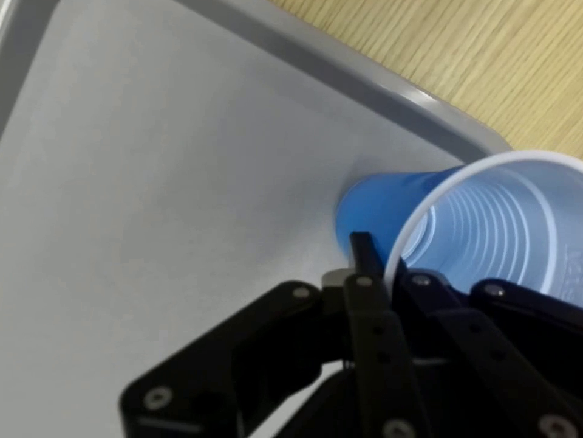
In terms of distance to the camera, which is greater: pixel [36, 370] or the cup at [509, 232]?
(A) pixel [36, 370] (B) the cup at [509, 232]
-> (A)
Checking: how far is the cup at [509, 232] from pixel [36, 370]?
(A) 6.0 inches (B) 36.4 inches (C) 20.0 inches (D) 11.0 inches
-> (D)
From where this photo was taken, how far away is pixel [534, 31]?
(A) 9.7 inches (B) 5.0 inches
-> (A)
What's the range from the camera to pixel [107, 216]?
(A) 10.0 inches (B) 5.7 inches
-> (A)
